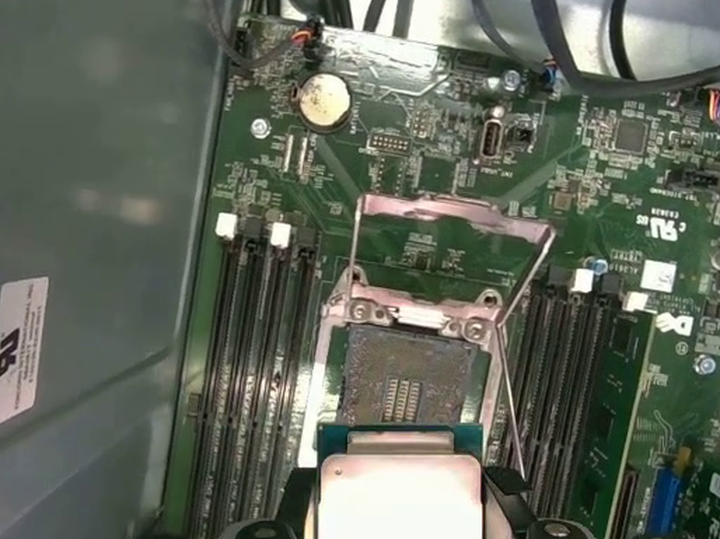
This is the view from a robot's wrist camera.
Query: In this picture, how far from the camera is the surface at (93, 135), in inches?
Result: 5.2 inches
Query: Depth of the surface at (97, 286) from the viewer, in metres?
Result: 0.148 metres
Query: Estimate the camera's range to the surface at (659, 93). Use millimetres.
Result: 213 millimetres
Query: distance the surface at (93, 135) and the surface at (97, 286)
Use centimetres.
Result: 4.0 centimetres
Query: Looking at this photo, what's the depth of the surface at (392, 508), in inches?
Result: 5.6 inches
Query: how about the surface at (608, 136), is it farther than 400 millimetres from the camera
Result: no
